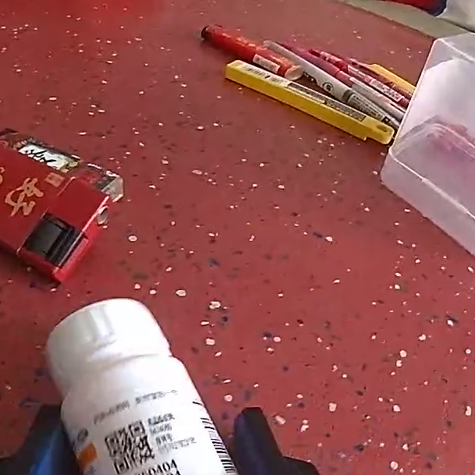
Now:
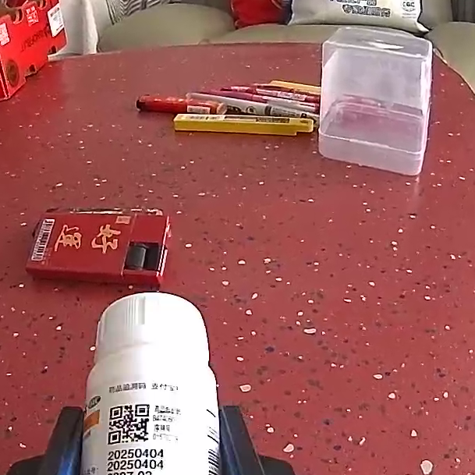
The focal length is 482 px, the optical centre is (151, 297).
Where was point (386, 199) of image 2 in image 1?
[429, 280]
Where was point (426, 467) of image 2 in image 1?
out of view
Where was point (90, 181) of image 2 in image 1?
[86, 107]
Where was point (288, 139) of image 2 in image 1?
[353, 141]
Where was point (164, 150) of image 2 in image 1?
[195, 97]
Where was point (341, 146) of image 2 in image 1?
[408, 181]
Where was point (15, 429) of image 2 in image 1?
out of view
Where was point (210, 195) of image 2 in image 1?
[206, 178]
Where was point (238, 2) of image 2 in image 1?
out of view
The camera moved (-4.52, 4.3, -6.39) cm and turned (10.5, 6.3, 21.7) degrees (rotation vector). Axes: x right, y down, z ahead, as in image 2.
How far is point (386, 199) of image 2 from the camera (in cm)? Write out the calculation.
Match in image 1: (429, 280)
Lens distortion: too large to triangulate
Estimated depth ≈ 24.5 cm
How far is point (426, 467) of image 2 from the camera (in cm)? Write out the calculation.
Match in image 1: out of view, so can't triangulate
Estimated depth ≈ 13.2 cm
